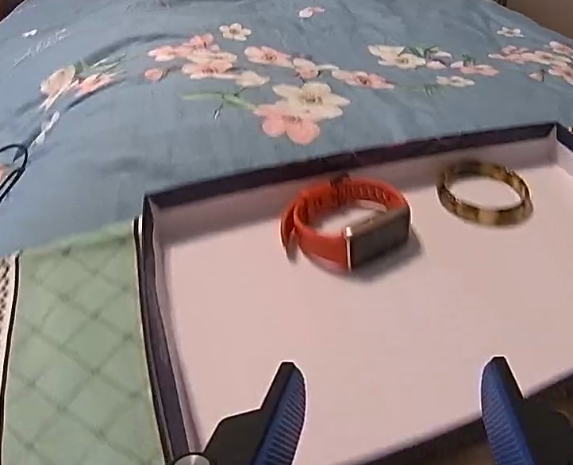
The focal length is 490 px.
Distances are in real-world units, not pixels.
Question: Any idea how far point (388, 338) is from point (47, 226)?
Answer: 13.4 in

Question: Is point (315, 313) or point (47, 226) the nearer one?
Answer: point (315, 313)

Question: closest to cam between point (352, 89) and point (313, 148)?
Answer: point (313, 148)

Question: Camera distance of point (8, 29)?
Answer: 49.3 in

